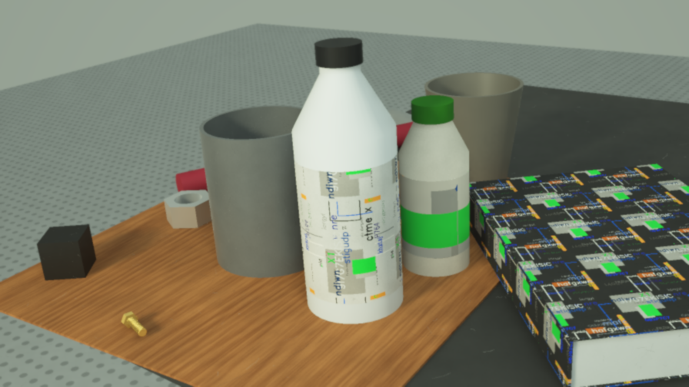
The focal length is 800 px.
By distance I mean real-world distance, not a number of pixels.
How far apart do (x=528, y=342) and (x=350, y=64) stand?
0.680 ft

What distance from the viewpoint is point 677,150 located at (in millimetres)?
806

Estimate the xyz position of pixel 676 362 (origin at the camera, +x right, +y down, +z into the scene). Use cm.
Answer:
(18.9, 9.6, 45.3)

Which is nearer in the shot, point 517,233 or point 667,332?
point 667,332

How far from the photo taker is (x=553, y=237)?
21.93 inches

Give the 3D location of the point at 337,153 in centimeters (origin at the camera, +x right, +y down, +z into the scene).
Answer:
(-0.4, -2.5, 48.8)

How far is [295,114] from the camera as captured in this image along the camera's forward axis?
24.96 inches

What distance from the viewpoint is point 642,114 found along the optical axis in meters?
0.92

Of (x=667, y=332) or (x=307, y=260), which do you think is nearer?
(x=667, y=332)

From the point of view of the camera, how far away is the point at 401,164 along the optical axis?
571mm

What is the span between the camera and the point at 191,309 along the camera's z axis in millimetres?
564

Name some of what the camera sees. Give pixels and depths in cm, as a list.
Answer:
- cube (66, 252): 61.2 cm
- nut (188, 209): 69.0 cm
- bolt (133, 323): 53.7 cm
- bottle (347, 191): 49.7 cm

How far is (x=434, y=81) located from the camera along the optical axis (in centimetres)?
76.0

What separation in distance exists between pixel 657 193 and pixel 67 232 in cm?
46.2

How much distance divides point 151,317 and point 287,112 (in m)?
0.19

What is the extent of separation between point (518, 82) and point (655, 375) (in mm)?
350

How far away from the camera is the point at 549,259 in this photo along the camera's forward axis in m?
0.53

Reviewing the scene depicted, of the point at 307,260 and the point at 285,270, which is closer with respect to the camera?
the point at 307,260
